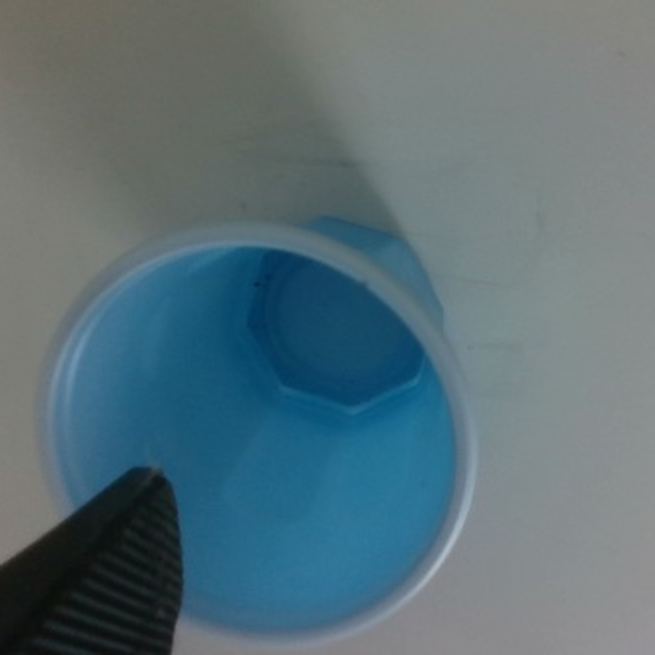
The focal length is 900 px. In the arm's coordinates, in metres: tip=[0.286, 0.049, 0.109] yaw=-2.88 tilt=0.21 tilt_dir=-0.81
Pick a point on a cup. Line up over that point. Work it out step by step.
Cup: at (260, 434)
Where the gripper would land: (469, 365)
Offset right in the image ≈ -0.046 m
Offset up in the image ≈ -0.013 m
Image right, in the arm's axes = (cos(yaw), sin(yaw)) = (cos(-2.88), sin(-2.88)) = (-0.966, -0.259)
Image up, in the arm's axes = (-sin(yaw), cos(yaw)) = (0.259, -0.966)
Move = offset right × image right + offset up × image up = -0.046 × (-0.966, -0.259) + (-0.013) × (0.259, -0.966) = (0.041, 0.024) m
Goal = tip + move = (0.286, 0.049) + (0.041, 0.024) = (0.327, 0.073) m
Length of the move = √(0.041² + 0.024²) = 0.048 m
Lined up to begin with (within 0.02 m)? 0.048 ≥ 0.02, so no
